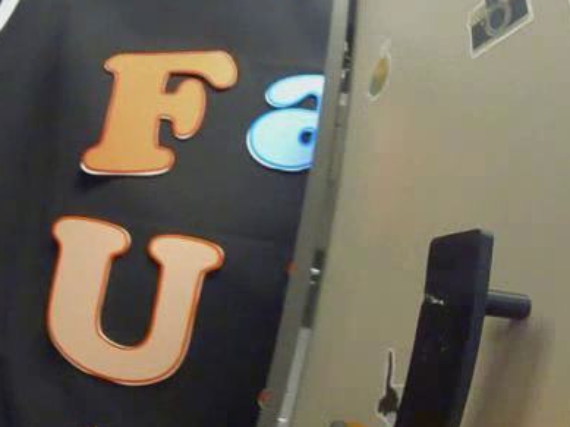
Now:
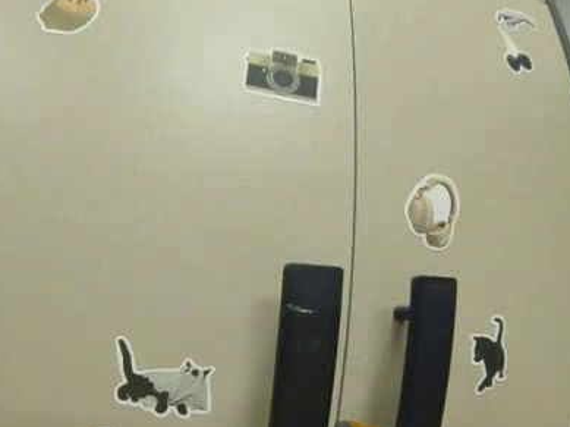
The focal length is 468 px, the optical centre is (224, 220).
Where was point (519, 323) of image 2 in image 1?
out of view
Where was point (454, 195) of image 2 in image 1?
out of view
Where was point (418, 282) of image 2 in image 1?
out of view
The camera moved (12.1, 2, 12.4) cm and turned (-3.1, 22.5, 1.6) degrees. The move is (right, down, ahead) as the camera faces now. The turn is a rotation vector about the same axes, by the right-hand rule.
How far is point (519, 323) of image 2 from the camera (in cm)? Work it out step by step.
In image 1: out of view, so can't triangulate
Estimated depth: about 27.7 cm
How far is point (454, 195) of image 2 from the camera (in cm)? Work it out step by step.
In image 1: out of view, so can't triangulate
Estimated depth: about 28.1 cm
